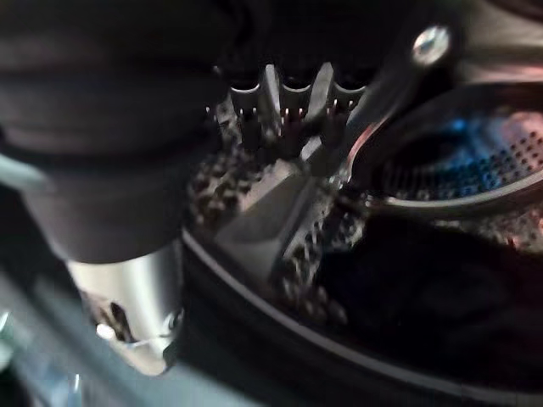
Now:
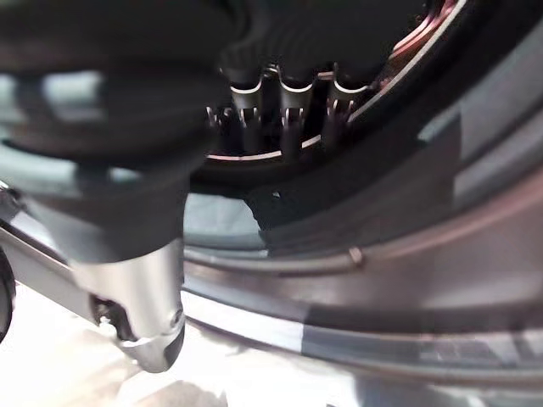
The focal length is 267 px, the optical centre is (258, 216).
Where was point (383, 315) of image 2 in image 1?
out of view
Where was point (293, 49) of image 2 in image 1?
on the gripper
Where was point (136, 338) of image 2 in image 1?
on the gripper
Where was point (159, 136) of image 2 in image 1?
on the gripper
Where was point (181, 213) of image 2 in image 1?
on the gripper
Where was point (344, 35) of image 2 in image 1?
on the gripper
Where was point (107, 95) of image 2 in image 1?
on the gripper
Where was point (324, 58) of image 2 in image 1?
on the gripper
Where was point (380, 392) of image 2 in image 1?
out of view
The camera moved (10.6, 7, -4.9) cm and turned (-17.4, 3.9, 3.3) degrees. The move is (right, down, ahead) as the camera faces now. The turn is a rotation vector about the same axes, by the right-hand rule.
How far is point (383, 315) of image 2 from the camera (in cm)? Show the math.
Match in image 1: out of view, so can't triangulate
Estimated depth ≈ 12.1 cm
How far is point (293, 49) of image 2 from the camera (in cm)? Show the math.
Match in image 1: it moves with the camera, so can't triangulate
Estimated depth ≈ 6.4 cm
